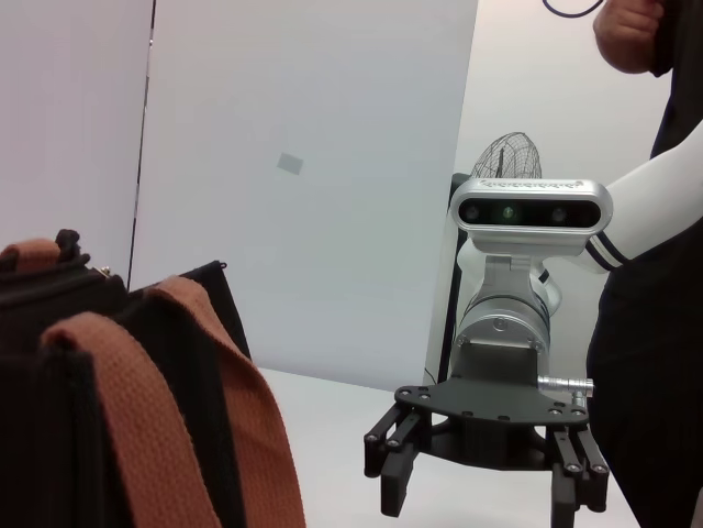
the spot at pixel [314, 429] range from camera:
69cm
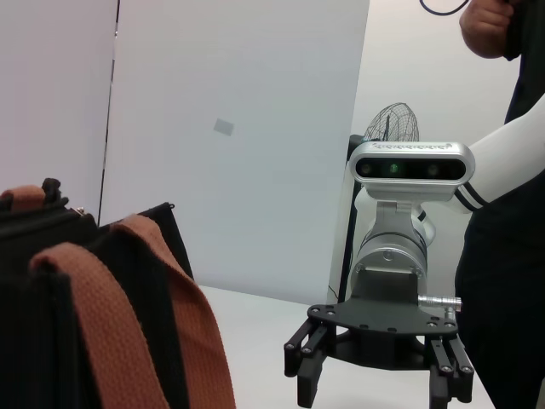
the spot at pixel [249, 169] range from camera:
83cm
